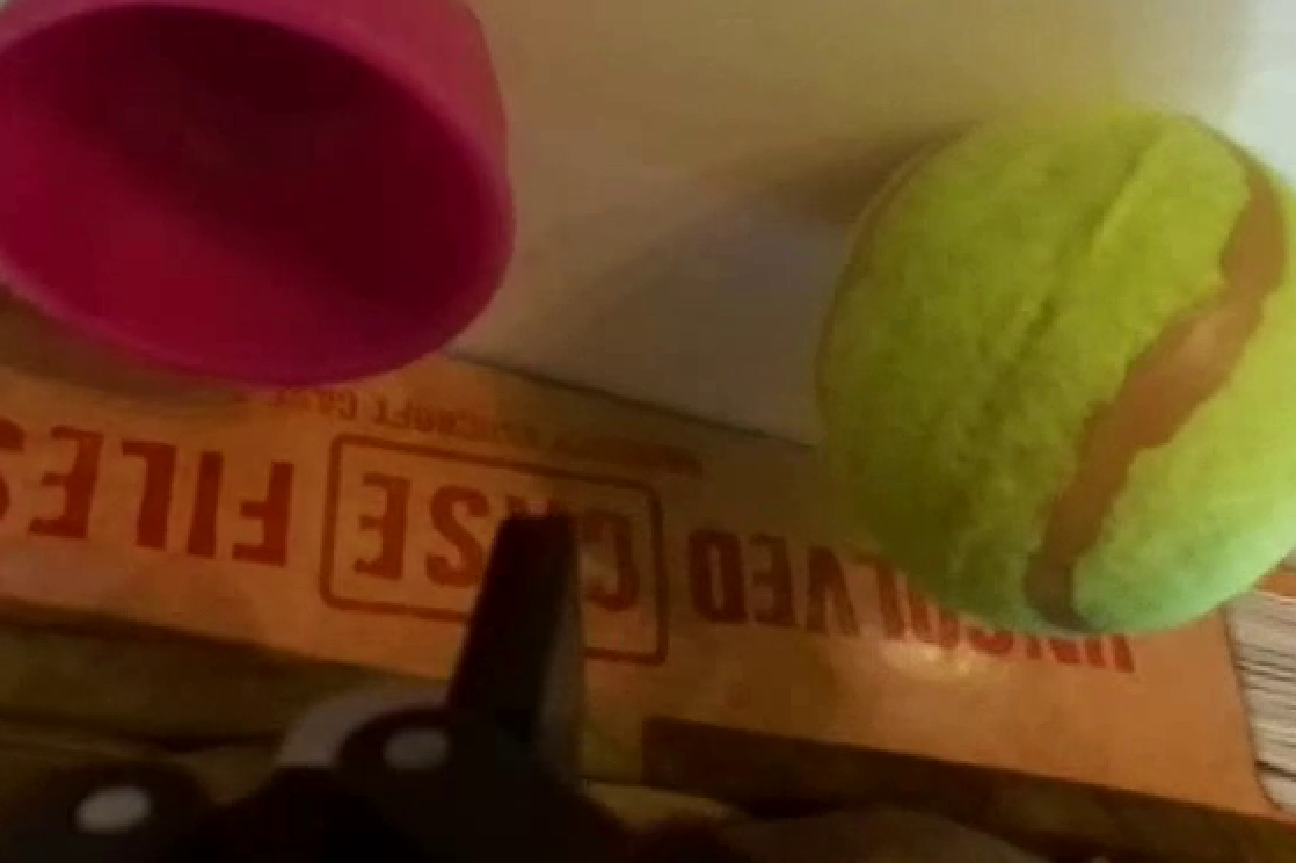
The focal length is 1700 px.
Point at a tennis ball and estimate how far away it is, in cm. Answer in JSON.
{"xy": [1093, 325], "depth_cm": 17.7}
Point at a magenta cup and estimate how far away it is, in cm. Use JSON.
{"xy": [216, 105], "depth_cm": 20.6}
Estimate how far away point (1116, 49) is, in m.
0.206
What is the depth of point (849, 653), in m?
0.243
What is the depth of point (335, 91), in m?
0.205
